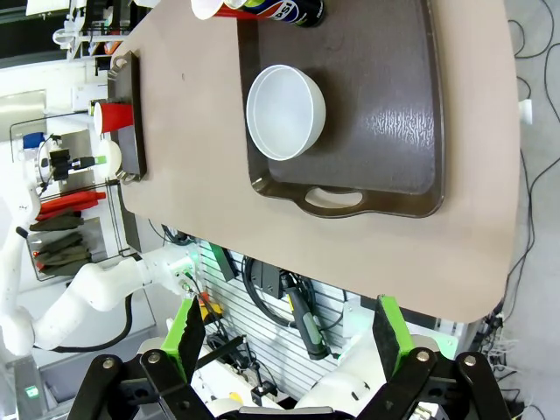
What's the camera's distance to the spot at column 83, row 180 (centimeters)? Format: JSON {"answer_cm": 357.2}
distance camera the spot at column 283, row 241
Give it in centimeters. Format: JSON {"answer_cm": 49.3}
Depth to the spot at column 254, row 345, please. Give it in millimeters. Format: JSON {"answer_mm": 942}
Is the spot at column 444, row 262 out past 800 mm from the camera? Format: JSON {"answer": false}
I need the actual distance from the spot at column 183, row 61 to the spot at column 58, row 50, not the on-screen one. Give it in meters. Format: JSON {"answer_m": 3.842}
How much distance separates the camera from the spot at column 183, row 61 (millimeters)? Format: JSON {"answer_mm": 583}
